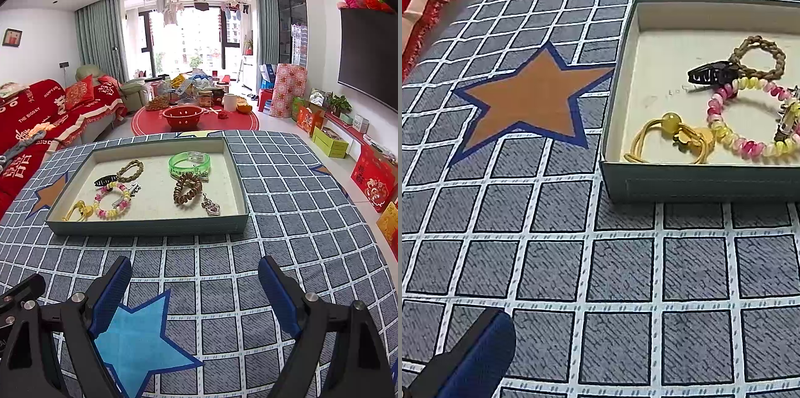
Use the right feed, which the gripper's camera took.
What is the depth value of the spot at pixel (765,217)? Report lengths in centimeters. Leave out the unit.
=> 21.0
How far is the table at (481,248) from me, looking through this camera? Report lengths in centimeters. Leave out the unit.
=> 23.0
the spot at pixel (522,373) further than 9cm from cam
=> yes
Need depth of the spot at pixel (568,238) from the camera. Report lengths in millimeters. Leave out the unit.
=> 225
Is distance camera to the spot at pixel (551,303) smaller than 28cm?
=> yes
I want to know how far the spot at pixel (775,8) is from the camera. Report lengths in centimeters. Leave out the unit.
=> 31.5
